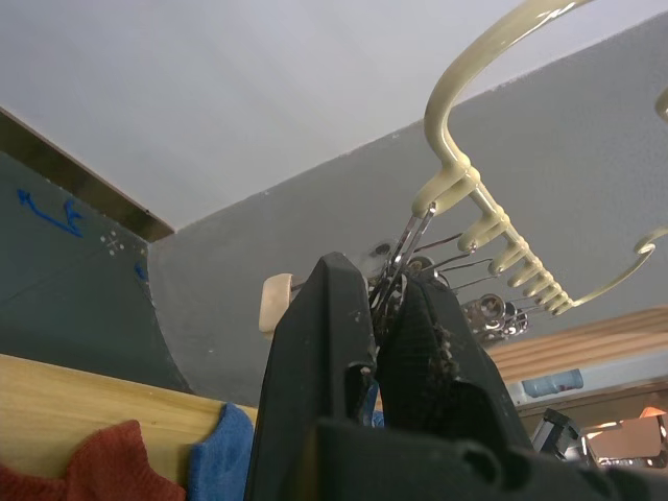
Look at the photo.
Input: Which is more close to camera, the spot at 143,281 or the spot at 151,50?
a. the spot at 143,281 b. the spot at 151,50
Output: b
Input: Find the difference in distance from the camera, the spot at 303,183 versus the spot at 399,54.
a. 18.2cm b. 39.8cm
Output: a
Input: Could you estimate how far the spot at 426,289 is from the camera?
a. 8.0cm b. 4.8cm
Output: a
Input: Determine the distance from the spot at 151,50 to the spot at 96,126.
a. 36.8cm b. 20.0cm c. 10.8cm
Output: b
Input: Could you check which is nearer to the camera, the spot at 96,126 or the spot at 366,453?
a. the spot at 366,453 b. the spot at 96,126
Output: a
